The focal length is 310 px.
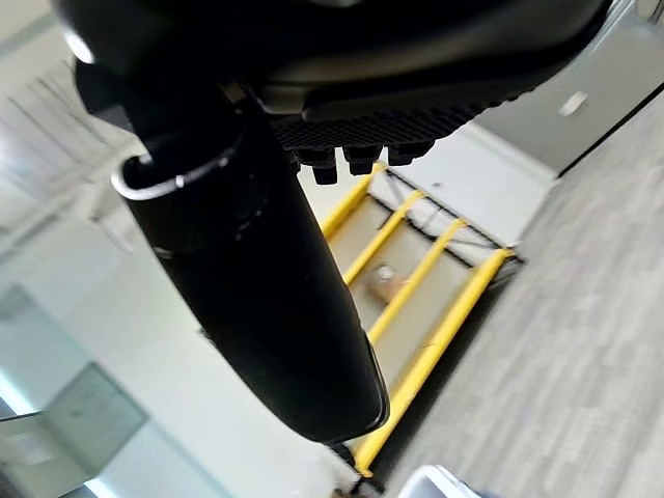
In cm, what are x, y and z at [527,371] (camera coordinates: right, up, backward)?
(79.8, -46.8, -125.8)

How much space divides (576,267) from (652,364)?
0.782 meters

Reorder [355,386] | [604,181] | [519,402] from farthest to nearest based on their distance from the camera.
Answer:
[604,181]
[519,402]
[355,386]

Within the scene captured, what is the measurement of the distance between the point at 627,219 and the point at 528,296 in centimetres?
56.7

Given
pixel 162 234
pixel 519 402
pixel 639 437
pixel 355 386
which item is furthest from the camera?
pixel 519 402

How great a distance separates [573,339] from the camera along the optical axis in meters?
1.122

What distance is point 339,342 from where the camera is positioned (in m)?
0.074

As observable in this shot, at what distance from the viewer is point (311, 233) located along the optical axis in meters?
0.064

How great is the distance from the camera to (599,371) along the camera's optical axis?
91.8 cm

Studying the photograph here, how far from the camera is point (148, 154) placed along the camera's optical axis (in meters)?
0.054

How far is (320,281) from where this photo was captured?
2.61 inches

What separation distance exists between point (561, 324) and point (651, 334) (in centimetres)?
43.1

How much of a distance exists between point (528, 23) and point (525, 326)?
5.833 feet

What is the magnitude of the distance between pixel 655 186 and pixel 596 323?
27.15 inches

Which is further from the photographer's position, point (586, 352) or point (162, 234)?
point (586, 352)

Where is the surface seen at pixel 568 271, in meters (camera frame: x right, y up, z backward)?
(1.135, -0.070, -1.484)

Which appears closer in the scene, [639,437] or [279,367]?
[279,367]

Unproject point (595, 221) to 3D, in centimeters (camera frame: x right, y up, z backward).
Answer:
(133.0, 17.7, -156.0)

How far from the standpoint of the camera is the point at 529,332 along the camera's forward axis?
1.440 meters

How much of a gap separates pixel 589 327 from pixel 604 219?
71.3cm

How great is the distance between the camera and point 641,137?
1.667 meters

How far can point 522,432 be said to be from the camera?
3.453 feet
